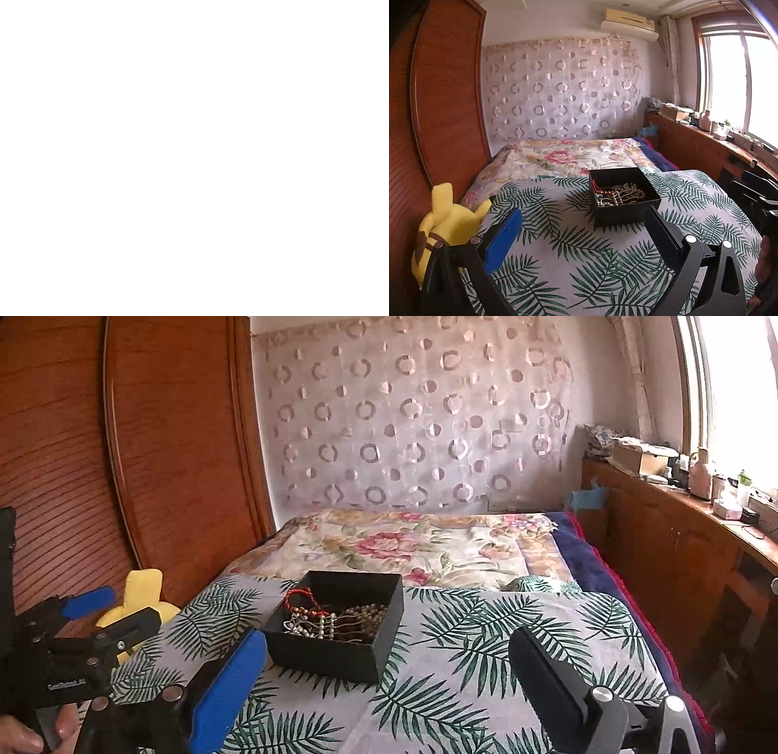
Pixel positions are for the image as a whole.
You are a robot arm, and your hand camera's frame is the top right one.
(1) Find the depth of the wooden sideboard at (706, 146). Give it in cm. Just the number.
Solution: 110.5
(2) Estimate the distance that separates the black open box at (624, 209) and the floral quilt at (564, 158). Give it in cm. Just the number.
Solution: 97.7
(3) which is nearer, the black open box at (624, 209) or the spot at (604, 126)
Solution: black open box at (624, 209)
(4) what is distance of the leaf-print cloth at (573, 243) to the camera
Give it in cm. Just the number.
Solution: 23.3
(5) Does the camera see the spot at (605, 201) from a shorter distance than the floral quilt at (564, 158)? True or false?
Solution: true
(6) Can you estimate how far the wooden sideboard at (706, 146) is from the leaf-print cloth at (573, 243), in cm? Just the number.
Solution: 151.8
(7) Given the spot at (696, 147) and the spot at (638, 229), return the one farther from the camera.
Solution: spot at (696, 147)
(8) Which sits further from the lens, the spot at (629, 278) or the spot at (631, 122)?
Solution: spot at (631, 122)
